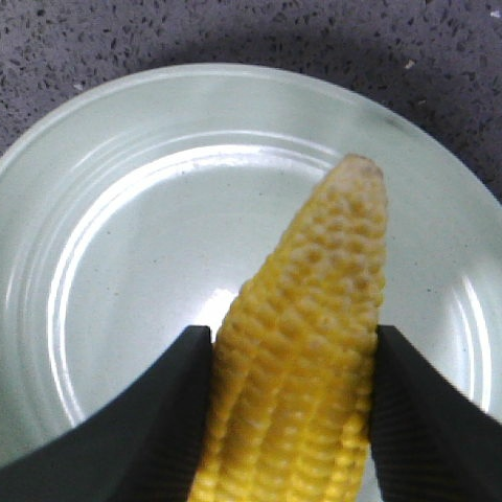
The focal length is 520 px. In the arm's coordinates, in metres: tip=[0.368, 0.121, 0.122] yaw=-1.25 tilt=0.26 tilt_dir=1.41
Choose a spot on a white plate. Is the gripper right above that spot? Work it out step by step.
White plate: pixel (117, 229)
Spot straight below the gripper: (291, 364)
Gap right in the picture ≈ -0.066 m
Gap up in the picture ≈ 0.019 m
Picture right, in the arm's axes = (cos(yaw), sin(yaw)) = (cos(-1.25), sin(-1.25)) = (0.315, -0.949)
Picture up, in the arm's axes = (-sin(yaw), cos(yaw)) = (0.949, 0.315)
Move = gap right * picture right + gap up * picture up = -0.066 * (0.315, -0.949) + 0.019 * (0.949, 0.315) = (-0.003, 0.069) m
New position = tip + move = (0.368, 0.121) + (-0.003, 0.069) = (0.365, 0.190) m
Distance to move = sqrt((-0.003)^2 + 0.069^2) = 0.069 m
Lined up (within 0.02 m)? 0.069 >= 0.02, so no
